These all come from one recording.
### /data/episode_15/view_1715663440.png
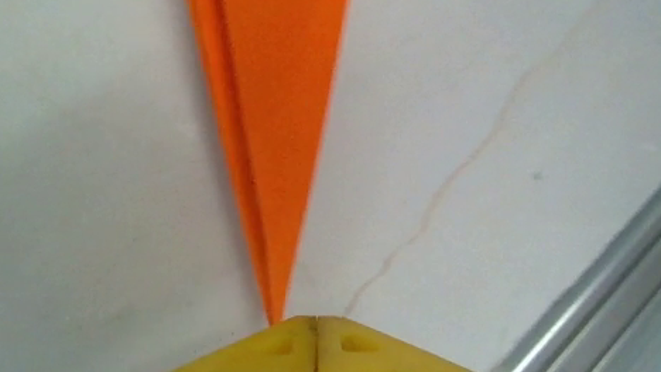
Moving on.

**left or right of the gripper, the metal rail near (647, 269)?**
right

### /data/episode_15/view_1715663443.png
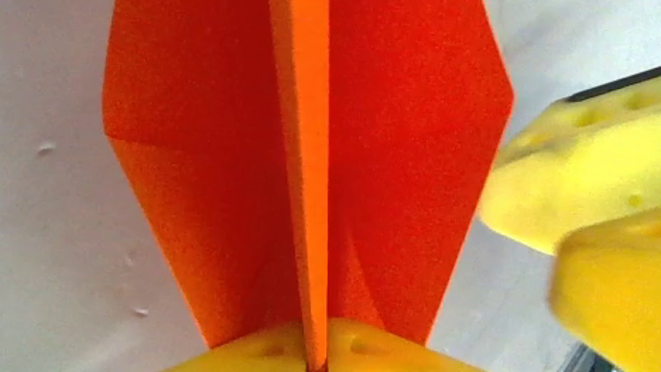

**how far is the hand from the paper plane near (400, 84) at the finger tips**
4.8 cm

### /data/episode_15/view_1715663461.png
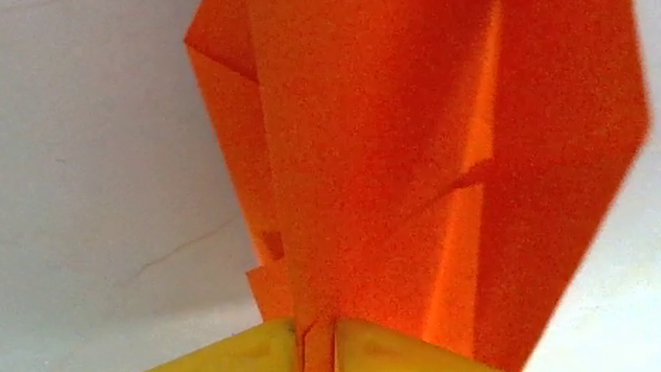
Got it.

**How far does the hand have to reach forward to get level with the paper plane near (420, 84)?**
2.2 cm

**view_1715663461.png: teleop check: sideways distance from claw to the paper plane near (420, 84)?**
1.8 cm right

